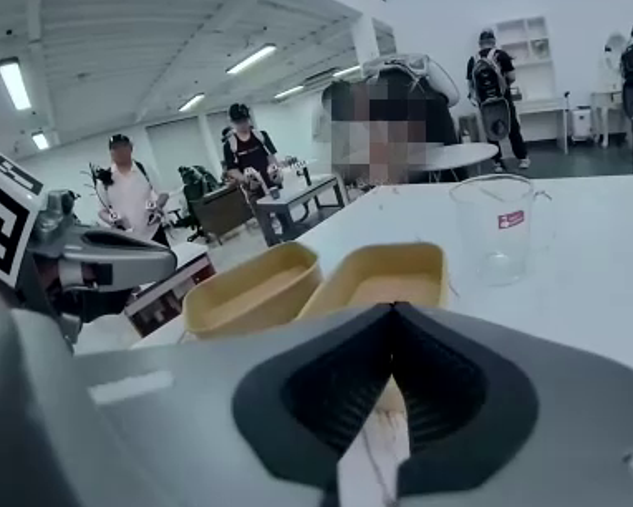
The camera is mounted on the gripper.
Checking the spot at (454, 43) against the spot at (217, 212), the one with less depth is the spot at (454, 43).
Checking the spot at (448, 72) against the spot at (604, 120), the one with less depth is the spot at (604, 120).
The estimated depth of the spot at (613, 140) from the camera is 1.53 m.
As the crow flies, the spot at (188, 20) to the spot at (604, 120) is 5.31 m.
Looking through the camera, the spot at (188, 20) is about 2.11 m away.
